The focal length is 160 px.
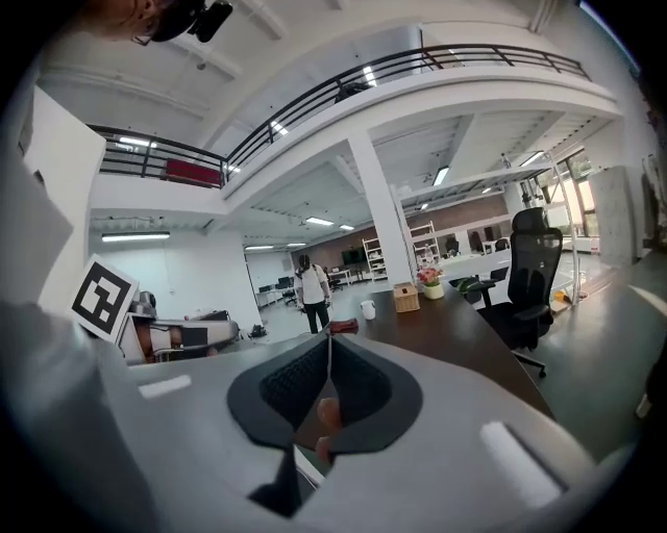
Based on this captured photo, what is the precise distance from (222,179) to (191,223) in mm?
1130

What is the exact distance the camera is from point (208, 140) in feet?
8.935

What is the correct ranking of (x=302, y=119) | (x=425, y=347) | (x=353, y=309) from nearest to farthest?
1. (x=425, y=347)
2. (x=353, y=309)
3. (x=302, y=119)

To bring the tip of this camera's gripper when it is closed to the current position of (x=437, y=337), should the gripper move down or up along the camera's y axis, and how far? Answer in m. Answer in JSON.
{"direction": "down", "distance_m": 0.231}

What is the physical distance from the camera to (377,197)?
1334mm

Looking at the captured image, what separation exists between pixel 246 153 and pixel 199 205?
50.97 inches

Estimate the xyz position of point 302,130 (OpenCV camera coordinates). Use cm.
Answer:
(-32.7, -148.5, 144.9)

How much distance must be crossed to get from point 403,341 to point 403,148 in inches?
104.94

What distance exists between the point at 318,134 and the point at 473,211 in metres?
5.542

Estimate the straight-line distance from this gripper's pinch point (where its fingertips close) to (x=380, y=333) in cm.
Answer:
65.8

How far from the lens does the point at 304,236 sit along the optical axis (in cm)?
539.5

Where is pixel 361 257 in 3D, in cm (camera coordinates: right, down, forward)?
(98.9, -16.5, 526.9)

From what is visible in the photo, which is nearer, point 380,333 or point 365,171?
point 380,333

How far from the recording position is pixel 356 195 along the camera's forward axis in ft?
12.062

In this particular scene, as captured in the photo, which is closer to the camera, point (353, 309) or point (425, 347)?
point (425, 347)

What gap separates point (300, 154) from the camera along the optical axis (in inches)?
62.79

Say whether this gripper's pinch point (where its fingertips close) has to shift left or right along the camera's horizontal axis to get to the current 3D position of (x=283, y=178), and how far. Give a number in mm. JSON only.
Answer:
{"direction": "left", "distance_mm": 607}

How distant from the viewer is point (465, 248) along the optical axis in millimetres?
4679

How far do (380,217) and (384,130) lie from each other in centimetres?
95.6

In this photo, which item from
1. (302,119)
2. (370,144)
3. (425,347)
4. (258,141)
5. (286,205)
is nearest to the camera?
(425,347)

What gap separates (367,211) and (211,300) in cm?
501.9

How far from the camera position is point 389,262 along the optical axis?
4.504 ft

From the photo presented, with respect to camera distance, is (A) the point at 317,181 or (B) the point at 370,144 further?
(A) the point at 317,181

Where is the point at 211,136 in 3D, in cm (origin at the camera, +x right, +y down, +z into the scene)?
(-297.6, -310.1, 266.3)

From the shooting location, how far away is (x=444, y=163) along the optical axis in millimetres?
2414

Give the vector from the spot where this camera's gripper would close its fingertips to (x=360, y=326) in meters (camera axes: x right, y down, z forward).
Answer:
(0.156, 0.286, 0.686)

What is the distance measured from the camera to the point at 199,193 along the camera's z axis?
1.976 metres
